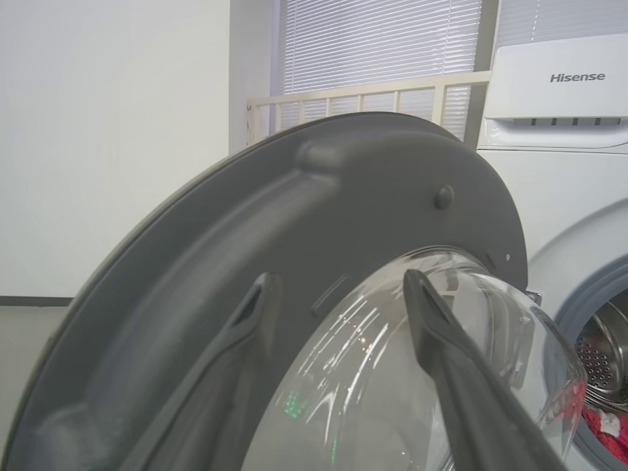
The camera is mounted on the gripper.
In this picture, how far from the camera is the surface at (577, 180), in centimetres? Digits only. 33.3
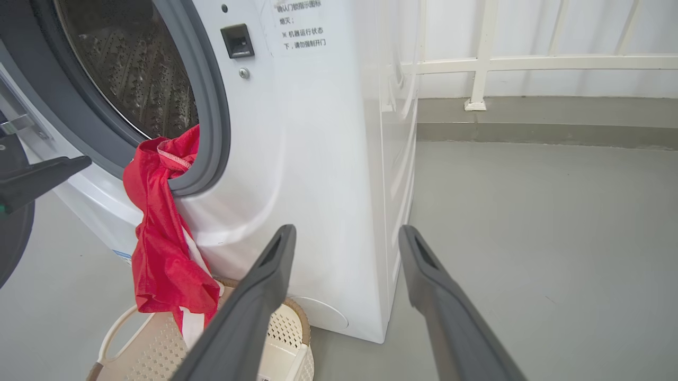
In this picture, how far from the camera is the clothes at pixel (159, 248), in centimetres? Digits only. 34.9
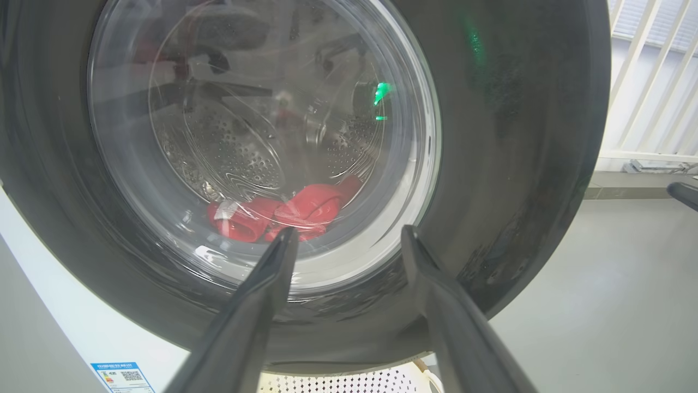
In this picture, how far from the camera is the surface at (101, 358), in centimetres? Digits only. 36.7
